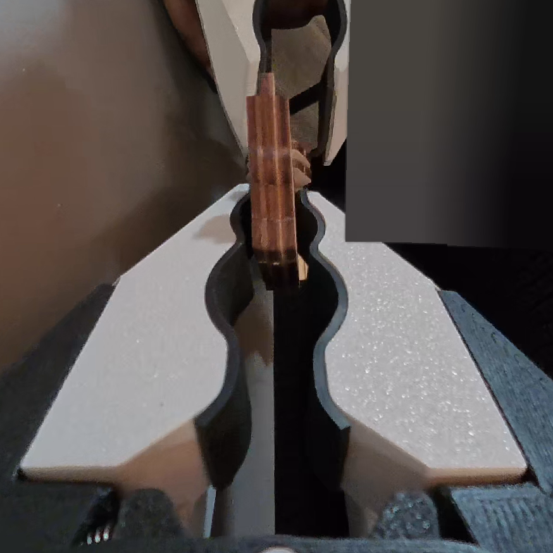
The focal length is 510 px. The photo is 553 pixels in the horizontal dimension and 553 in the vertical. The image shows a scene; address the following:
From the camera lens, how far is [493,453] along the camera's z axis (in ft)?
0.223

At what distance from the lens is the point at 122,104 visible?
16.0 cm

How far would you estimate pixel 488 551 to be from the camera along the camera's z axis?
0.055 m

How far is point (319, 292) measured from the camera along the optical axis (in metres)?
0.106

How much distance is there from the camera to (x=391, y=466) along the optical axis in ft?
0.225

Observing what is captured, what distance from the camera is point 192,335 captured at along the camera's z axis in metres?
0.085

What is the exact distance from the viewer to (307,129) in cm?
24.8

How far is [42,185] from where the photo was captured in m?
0.129

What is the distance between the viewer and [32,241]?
0.123 metres
